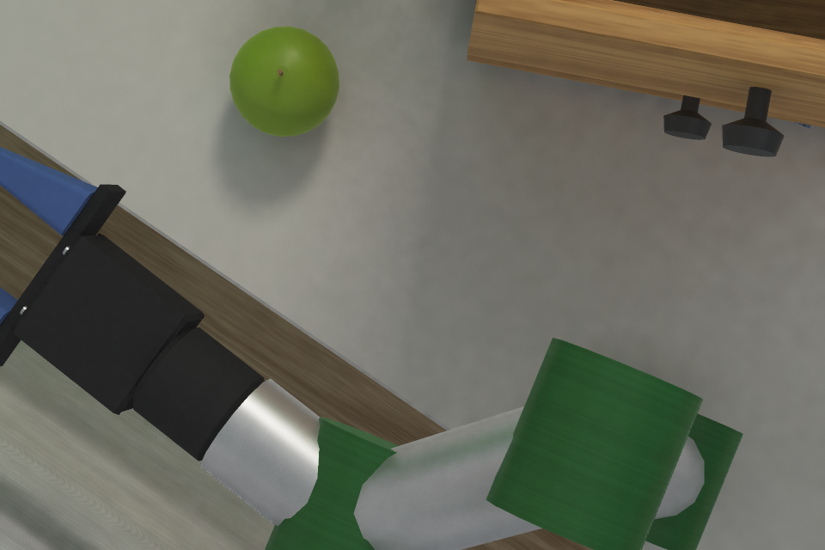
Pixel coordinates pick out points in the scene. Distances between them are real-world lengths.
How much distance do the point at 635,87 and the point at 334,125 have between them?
18.4cm

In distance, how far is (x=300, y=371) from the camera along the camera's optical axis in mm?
1827

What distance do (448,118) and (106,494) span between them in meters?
0.31

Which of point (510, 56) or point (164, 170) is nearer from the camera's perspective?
point (510, 56)

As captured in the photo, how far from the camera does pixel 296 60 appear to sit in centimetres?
109.5

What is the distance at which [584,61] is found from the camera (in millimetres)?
852

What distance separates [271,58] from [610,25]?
35.1cm

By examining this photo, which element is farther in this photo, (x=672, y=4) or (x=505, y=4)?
(x=672, y=4)

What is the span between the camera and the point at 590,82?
1.14 m

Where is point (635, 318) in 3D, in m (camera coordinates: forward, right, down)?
(1.147, 0.135, 0.026)

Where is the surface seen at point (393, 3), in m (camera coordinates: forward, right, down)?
(1.155, -0.012, -0.166)

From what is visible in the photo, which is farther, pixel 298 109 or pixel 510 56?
pixel 298 109

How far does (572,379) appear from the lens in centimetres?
74.4

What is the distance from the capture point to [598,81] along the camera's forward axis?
1126mm

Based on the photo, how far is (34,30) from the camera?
1154 millimetres

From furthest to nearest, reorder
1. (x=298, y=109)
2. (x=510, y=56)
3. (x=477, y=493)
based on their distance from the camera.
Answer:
(x=298, y=109)
(x=510, y=56)
(x=477, y=493)

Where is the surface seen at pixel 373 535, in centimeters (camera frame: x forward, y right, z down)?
(81.1, -1.7, 11.2)

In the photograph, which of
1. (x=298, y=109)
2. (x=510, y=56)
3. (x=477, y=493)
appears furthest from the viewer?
(x=298, y=109)

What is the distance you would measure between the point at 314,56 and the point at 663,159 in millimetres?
223

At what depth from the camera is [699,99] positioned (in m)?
1.08

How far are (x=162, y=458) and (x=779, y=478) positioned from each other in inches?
20.24

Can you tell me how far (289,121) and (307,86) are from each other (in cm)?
2.4

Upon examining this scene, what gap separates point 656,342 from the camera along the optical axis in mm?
1146
